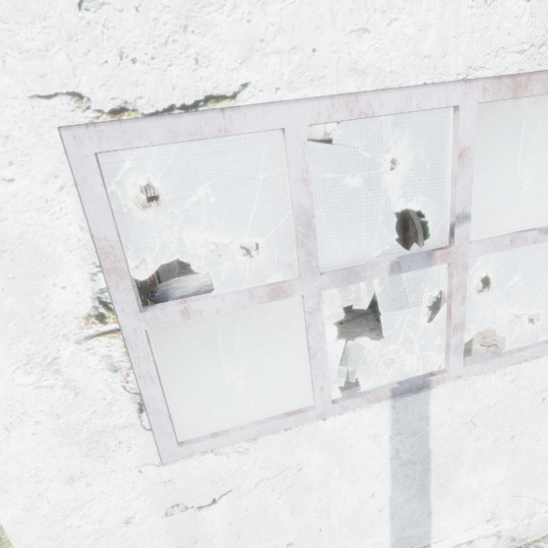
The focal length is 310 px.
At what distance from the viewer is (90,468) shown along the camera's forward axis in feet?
7.59

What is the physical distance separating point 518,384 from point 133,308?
144 inches

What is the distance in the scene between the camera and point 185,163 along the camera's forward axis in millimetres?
18511

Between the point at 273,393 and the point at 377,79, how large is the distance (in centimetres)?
643

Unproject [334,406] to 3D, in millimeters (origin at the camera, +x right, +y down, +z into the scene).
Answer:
(527, 1159, 2773)

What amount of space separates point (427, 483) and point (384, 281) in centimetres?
625

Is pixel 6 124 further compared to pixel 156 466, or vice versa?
pixel 156 466

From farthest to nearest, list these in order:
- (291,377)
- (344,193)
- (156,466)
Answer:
(344,193) → (291,377) → (156,466)

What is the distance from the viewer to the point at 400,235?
9969 mm

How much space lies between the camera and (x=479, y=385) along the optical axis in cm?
308

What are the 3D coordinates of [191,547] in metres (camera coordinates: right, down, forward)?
(-0.74, 2.42, 2.76)

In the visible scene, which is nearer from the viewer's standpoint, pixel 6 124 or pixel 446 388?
pixel 6 124

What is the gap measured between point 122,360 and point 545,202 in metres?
13.8

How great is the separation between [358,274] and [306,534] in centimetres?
261

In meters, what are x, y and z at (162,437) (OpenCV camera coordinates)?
(-0.88, 1.28, 2.44)

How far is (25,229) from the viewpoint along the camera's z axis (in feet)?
5.90

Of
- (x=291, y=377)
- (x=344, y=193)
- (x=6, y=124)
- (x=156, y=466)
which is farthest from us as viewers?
(x=344, y=193)

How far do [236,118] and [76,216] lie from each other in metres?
1.15

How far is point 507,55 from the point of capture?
2260 mm

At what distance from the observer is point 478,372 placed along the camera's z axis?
3087 millimetres

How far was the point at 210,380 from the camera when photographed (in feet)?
11.7

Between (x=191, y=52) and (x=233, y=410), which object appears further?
(x=233, y=410)

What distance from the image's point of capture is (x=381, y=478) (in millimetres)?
3106
